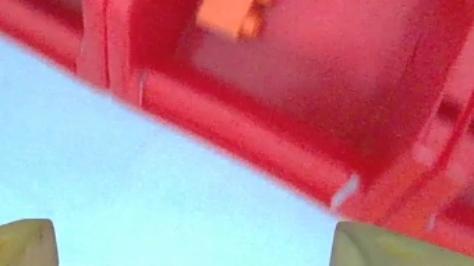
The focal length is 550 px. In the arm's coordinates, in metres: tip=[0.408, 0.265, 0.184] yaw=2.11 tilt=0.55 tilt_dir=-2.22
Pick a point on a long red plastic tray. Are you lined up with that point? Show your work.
Long red plastic tray: pixel (204, 121)
Going straight down, the gripper lands at: (262, 150)
Offset right in the image ≈ -0.024 m
Offset up in the image ≈ 0.010 m
Image right, in the arm's axes = (cos(yaw), sin(yaw)) = (cos(2.11), sin(2.11)) = (-0.513, 0.858)
Image up, in the arm's axes = (-sin(yaw), cos(yaw)) = (-0.858, -0.513)
Move = offset right · image right + offset up · image up = -0.024 · (-0.513, 0.858) + 0.010 · (-0.858, -0.513) = (0.004, -0.026) m
New position = tip + move = (0.408, 0.265) + (0.004, -0.026) = (0.412, 0.239) m
Length of the move = √(0.004² + (-0.026)²) = 0.026 m
Lined up (within 0.02 m)? 0.026 ≥ 0.02, so no
